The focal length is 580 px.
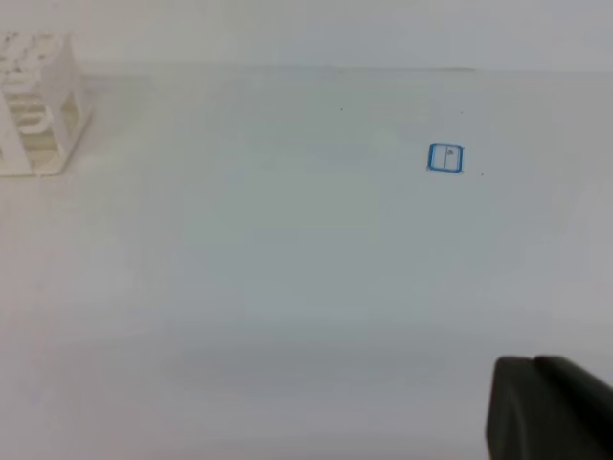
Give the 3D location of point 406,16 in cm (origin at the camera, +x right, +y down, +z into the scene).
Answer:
(10.3, -21.4, 54.6)

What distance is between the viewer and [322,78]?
1.814 feet

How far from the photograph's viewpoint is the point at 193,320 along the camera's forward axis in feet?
1.08

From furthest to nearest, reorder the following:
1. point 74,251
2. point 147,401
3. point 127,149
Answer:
1. point 127,149
2. point 74,251
3. point 147,401

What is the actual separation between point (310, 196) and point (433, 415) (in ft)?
0.60

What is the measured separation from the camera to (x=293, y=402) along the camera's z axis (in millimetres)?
293

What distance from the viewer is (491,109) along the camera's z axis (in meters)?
0.52

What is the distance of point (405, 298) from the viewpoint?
13.68 inches

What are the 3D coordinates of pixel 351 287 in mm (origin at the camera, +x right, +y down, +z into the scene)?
(34, 24, 353)

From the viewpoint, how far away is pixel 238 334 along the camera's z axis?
1.058ft

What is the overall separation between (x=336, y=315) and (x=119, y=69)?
13.90 inches

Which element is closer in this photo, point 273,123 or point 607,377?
point 607,377

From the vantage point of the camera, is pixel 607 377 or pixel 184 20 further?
pixel 184 20

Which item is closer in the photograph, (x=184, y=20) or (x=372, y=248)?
(x=372, y=248)

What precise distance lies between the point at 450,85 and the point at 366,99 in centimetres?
8.8

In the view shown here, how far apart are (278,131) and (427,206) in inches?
5.61

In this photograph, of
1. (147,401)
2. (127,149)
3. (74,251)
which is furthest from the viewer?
(127,149)

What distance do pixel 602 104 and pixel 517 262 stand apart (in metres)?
0.25

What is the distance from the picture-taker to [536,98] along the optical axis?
53.8 cm

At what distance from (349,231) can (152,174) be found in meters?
0.15

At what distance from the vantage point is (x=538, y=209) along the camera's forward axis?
417 millimetres

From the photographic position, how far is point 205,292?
1.132ft

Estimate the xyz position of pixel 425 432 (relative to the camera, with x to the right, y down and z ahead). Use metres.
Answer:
(0.063, 0.090, 0.284)
